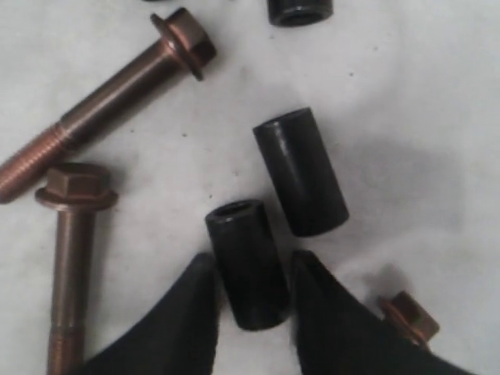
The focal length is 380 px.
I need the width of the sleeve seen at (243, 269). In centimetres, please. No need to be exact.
2 cm

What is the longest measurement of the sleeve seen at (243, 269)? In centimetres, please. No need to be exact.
4 cm

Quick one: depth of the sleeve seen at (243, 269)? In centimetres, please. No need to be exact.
10 cm

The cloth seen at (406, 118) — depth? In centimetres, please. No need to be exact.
12 cm

